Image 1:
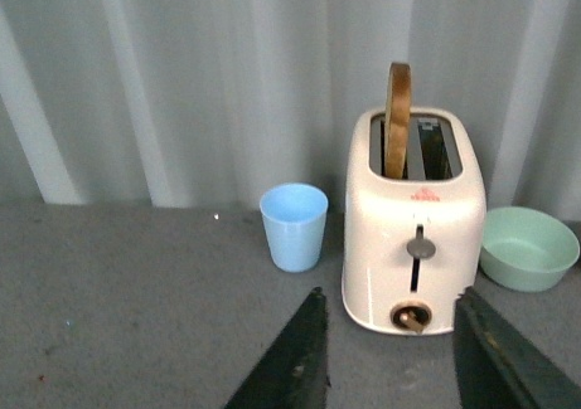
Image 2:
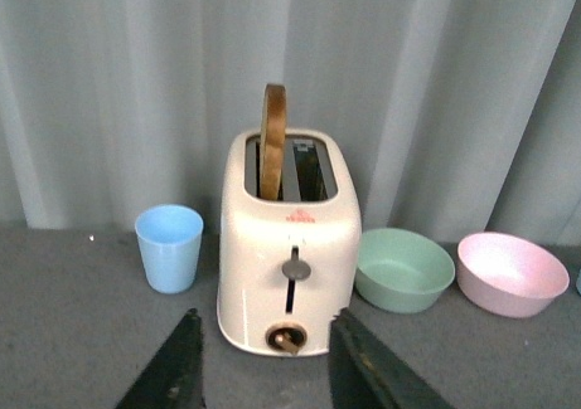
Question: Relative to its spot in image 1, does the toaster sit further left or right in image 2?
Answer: left

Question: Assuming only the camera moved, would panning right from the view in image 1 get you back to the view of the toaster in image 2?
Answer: yes

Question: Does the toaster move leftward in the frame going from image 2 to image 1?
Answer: no

